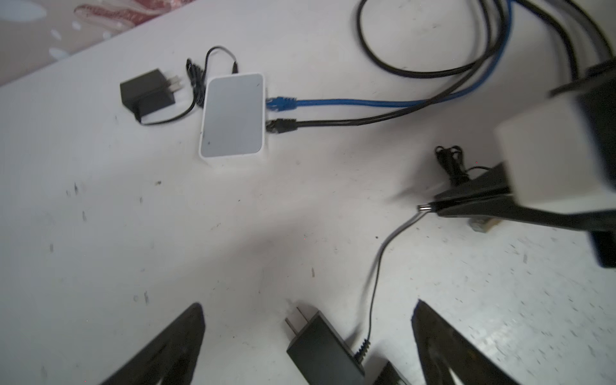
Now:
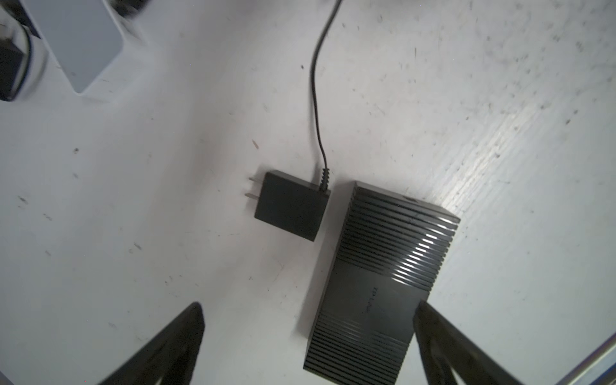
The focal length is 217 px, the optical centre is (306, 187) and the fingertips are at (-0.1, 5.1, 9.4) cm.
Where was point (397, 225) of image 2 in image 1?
out of view
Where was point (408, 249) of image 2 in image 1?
out of view
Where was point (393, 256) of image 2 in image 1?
out of view
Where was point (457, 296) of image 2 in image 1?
out of view
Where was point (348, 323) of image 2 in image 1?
out of view
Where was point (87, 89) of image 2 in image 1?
[211, 157]
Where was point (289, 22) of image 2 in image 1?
[379, 203]
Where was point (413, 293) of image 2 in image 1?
out of view
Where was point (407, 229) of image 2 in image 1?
out of view
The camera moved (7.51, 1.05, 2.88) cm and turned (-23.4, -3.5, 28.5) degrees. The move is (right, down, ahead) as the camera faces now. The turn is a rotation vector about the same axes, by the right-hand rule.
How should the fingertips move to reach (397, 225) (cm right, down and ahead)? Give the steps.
Same point in image 1: out of view, so can't triangulate
Depth by eye ≈ 14.3 cm
Right of the camera ≈ 6.0 cm
Down from the camera ≈ 2.3 cm
From the fingertips = (right, down, depth) - fingertips = (6.0, 2.3, 14.3) - (-0.1, 5.1, 9.4) = (6.1, -2.8, 4.9) cm
If I closed now, would that point be between the fingertips? no
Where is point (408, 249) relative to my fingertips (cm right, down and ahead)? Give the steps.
Same point in image 1: out of view, so can't triangulate
Depth by eye ≈ 14.3 cm
Right of the camera ≈ 6.7 cm
Down from the camera ≈ 3.8 cm
From the fingertips = (right, down, depth) - fingertips = (6.7, 3.8, 14.3) - (-0.1, 5.1, 9.4) = (6.8, -1.3, 4.9) cm
If I closed now, would that point be between the fingertips? no
